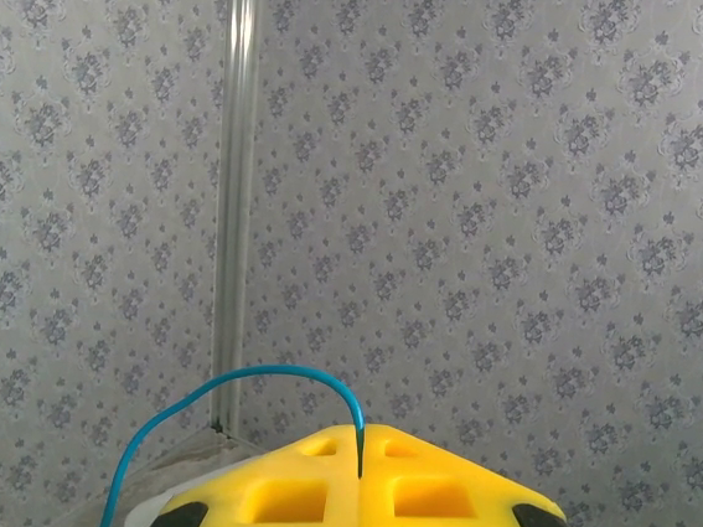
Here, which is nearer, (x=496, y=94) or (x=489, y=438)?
(x=496, y=94)

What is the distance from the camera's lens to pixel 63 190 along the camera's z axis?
0.609 m

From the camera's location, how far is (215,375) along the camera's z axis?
0.950m

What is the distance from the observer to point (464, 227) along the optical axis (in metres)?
0.693

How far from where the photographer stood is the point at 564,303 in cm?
64.7

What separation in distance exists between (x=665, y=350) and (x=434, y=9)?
532 millimetres

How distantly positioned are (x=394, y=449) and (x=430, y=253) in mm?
655

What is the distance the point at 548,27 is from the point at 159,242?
2.041 ft

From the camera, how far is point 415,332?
2.499 ft

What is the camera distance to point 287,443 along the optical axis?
935 millimetres

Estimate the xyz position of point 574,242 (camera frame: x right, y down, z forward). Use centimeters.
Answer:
(28.9, -2.7, 62.7)

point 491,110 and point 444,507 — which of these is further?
point 491,110

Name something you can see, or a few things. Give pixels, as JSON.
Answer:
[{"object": "blue cable", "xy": [259, 371]}]

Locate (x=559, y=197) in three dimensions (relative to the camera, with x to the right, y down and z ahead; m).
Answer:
(0.268, -0.085, 0.625)

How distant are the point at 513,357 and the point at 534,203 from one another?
0.722 ft

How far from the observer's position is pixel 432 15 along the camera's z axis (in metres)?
0.657

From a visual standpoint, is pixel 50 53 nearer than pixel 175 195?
Yes

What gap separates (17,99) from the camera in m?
0.540
